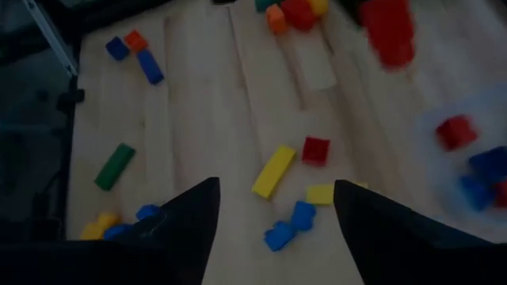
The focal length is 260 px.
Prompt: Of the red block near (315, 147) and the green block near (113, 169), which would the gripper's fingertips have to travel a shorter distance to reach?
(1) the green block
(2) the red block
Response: 2

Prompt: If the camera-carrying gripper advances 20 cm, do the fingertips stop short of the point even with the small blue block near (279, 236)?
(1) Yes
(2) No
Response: 2

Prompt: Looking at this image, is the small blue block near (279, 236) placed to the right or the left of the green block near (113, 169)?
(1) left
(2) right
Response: 2

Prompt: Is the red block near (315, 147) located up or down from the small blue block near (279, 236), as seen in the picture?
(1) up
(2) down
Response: 1

